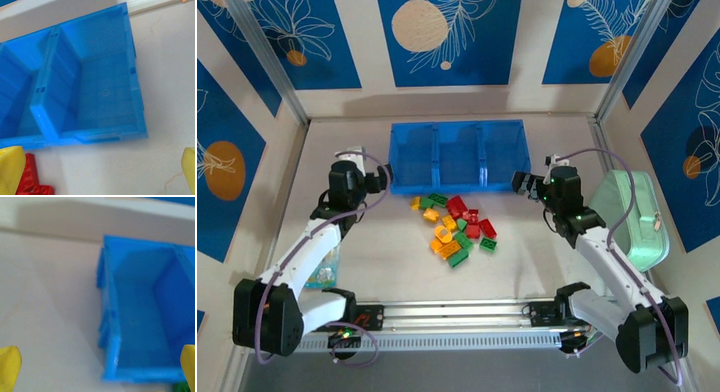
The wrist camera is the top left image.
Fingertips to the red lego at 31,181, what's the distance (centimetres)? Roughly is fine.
~25cm
